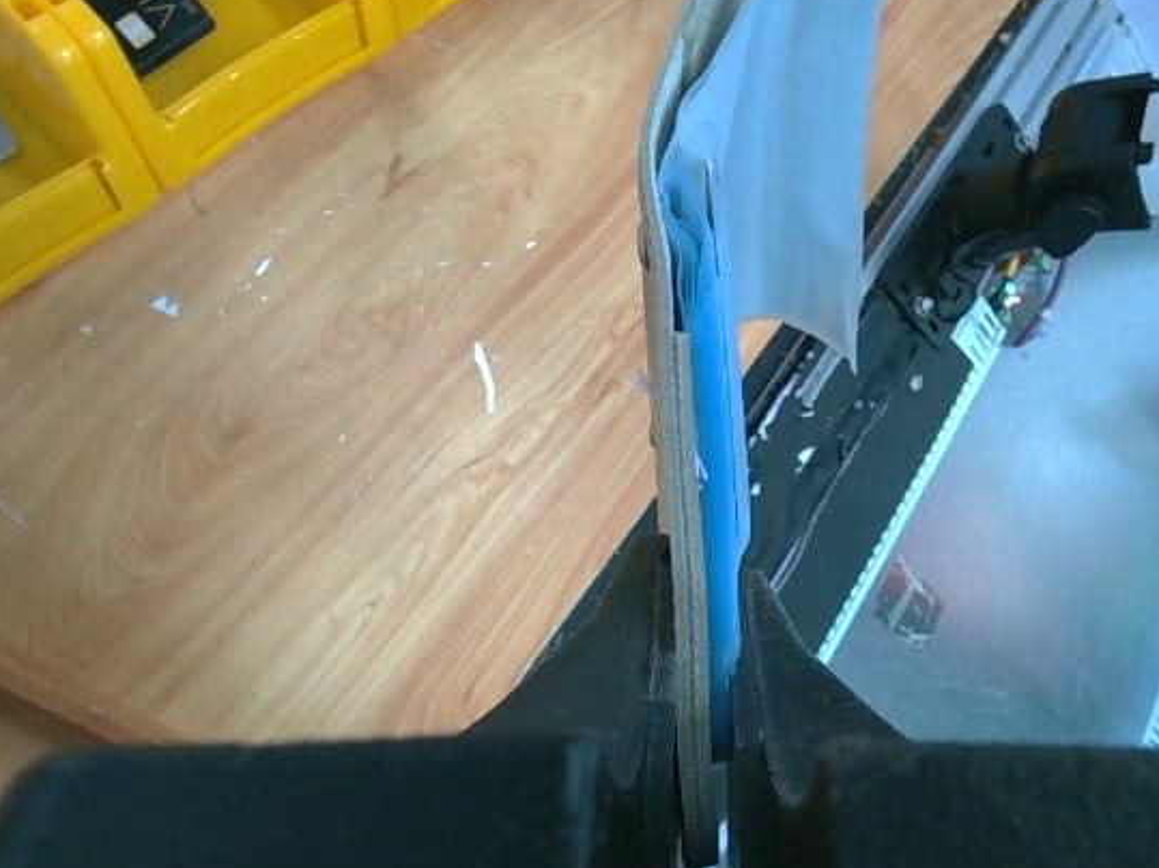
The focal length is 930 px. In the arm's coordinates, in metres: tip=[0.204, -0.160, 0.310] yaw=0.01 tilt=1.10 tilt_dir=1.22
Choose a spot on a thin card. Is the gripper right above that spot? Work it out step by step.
Thin card: pixel (158, 20)
Where the gripper would land: (315, 564)
Error right in the image ≈ -0.077 m
Error up in the image ≈ 0.208 m
Image right, in the arm's axes = (cos(yaw), sin(yaw)) = (cos(0.01), sin(0.01)) = (1.000, 0.010)
Image up, in the arm's axes = (-sin(yaw), cos(yaw)) = (-0.010, 1.000)
Move = error right · image right + error up · image up = -0.077 · (1.000, 0.010) + 0.208 · (-0.010, 1.000) = (-0.079, 0.207) m
New position = tip + move = (0.204, -0.160) + (-0.079, 0.207) = (0.125, 0.047) m
Length of the move = √((-0.079)² + 0.207²) = 0.222 m
Lined up (within 0.02 m)? 0.222 ≥ 0.02, so no
